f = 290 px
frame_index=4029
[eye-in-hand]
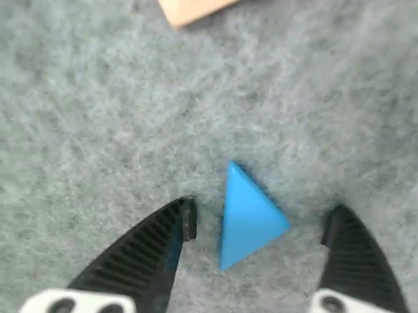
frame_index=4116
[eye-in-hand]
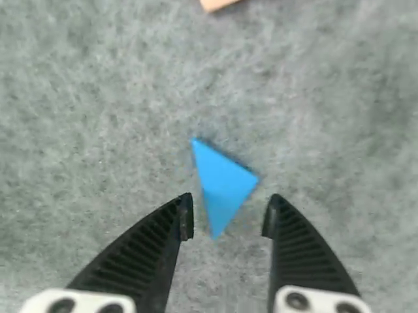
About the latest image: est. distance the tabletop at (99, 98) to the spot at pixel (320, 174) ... 10.2 cm.
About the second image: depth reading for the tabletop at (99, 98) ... 12.0 cm.
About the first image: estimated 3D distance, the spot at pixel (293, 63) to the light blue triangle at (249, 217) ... 5.6 cm.
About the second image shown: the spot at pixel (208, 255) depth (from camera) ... 15.8 cm.
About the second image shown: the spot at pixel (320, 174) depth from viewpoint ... 13.5 cm.
